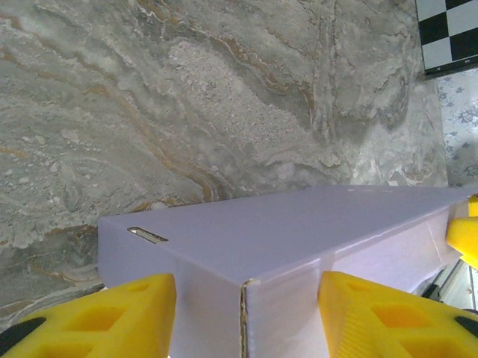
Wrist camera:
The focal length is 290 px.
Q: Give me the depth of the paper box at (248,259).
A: 9.4 cm
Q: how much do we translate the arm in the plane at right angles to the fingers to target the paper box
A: right 0.0 cm / up 0.8 cm
